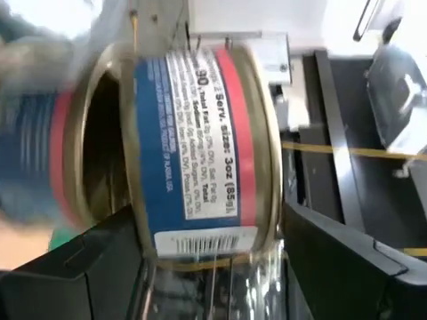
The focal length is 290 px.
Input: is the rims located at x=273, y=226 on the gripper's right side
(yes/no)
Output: Yes
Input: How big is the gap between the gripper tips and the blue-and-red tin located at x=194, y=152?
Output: 0.032 m.
